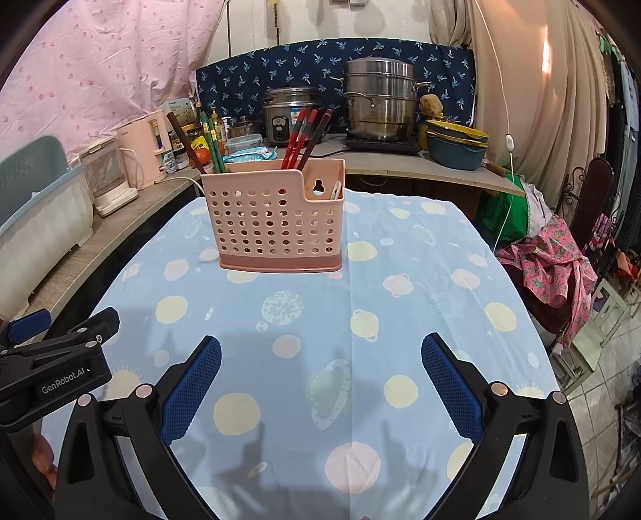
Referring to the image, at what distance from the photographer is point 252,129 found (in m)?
1.027

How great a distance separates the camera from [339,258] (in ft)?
1.160

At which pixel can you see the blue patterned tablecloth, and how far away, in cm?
(361, 300), 30.2 cm

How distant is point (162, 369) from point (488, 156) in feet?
4.472

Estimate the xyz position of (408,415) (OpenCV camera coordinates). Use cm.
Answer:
(7.9, 13.4, 18.9)

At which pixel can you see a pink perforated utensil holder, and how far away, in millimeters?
[279, 218], 304 millimeters

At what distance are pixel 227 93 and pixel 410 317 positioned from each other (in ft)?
4.545

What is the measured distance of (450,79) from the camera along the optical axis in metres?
0.774

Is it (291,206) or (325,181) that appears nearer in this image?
(291,206)

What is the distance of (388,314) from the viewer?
0.284 metres

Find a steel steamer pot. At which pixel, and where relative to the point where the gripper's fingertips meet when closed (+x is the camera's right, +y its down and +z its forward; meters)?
(381, 100), offset (0.200, -0.611, 0.560)

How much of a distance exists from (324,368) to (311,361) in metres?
0.016

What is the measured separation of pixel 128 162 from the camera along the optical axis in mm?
559

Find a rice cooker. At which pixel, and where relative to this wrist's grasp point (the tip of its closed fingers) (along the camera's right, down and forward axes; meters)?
(287, 116), offset (-0.138, -0.632, 0.704)

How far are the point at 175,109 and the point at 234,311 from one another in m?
1.212

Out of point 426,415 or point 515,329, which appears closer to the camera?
point 426,415

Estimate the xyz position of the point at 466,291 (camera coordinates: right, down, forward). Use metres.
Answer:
(0.203, 0.031, 0.307)

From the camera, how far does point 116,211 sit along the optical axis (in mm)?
506

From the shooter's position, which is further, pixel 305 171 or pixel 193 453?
pixel 305 171

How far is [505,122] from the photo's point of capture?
76.1 centimetres

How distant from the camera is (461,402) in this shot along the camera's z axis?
2.65 inches
